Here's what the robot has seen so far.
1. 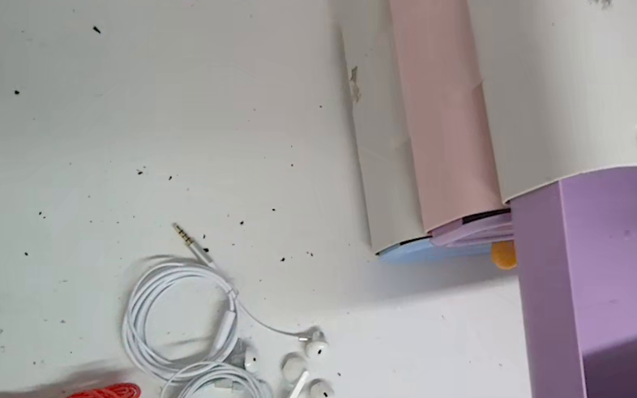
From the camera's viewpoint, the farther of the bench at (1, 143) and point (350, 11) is point (350, 11).
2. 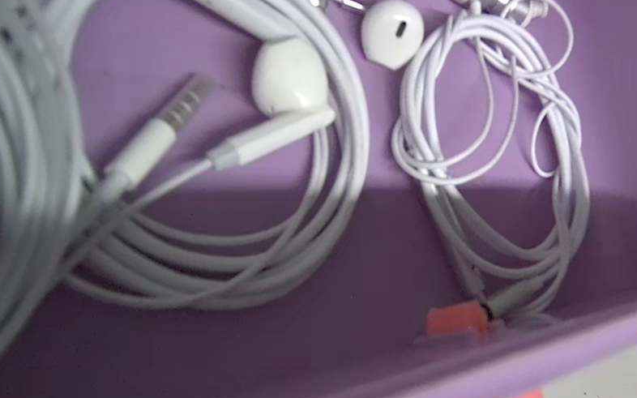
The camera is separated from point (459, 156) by 0.136 meters.
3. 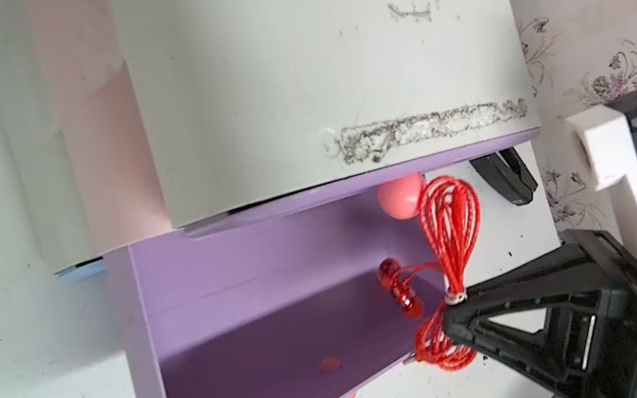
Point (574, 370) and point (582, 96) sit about 0.575 meters from each other.
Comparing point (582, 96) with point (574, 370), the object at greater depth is point (582, 96).
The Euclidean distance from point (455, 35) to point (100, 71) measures 0.146 meters.
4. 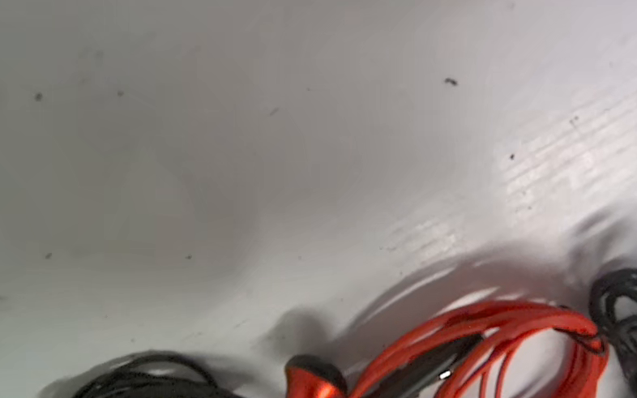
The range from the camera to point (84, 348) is 0.141 meters.
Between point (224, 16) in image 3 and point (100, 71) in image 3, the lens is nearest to point (224, 16) in image 3.
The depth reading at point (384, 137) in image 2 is 0.119 meters.
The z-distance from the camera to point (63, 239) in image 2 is 0.088 meters.
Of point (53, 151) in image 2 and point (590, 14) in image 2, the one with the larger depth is point (590, 14) in image 2.
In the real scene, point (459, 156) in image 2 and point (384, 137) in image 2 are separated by 0.027 meters, point to point.
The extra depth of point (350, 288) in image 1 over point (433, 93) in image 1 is 0.085 meters.
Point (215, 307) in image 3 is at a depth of 0.311 meters.
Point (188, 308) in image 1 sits 0.360 meters from the camera.
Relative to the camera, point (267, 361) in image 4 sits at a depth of 0.138 meters.
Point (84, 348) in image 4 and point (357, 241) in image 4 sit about 0.069 meters from each other.
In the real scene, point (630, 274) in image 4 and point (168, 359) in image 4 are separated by 0.109 meters, point to point.
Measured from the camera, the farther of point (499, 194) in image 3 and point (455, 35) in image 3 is point (499, 194) in image 3.
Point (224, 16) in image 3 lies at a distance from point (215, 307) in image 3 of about 0.173 meters.
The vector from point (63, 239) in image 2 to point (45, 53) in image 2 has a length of 0.025 meters.
